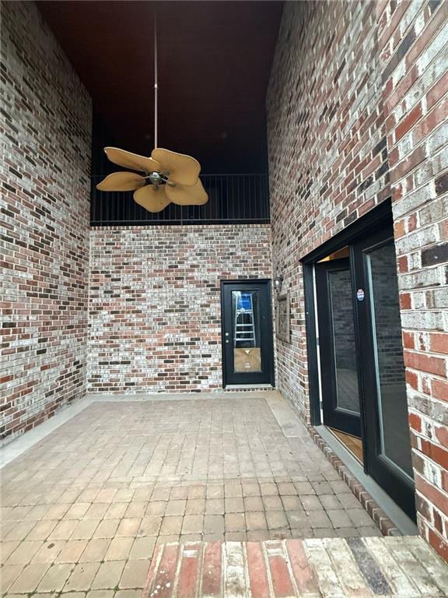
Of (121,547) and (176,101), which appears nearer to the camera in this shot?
(121,547)

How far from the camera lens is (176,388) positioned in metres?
4.59

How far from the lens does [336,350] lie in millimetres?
2838

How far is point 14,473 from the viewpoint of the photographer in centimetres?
234

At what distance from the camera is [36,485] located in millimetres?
2160

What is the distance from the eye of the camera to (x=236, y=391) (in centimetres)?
455

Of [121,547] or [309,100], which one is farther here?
[309,100]

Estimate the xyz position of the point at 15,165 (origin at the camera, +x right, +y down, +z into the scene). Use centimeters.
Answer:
(-239, -153, 309)

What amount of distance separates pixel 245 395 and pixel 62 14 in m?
5.91

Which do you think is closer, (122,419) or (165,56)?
(122,419)

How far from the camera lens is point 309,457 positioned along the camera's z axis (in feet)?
8.05

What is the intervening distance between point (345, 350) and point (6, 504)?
121 inches

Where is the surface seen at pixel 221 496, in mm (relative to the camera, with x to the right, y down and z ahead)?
(-20, 1435, 1966)

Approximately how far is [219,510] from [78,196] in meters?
4.66

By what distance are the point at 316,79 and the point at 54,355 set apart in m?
4.46

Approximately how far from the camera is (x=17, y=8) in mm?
3182

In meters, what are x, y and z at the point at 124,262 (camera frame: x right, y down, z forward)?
(-1.75, -0.63, 4.74)

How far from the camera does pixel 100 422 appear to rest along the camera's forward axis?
11.2ft

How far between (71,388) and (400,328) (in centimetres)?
434

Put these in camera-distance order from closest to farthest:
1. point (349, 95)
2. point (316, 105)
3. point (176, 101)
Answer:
1. point (349, 95)
2. point (316, 105)
3. point (176, 101)

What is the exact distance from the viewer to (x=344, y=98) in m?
2.04

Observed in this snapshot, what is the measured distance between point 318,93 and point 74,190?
372 cm

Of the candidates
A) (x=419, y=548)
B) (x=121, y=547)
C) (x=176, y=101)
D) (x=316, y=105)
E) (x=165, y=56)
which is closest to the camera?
(x=419, y=548)
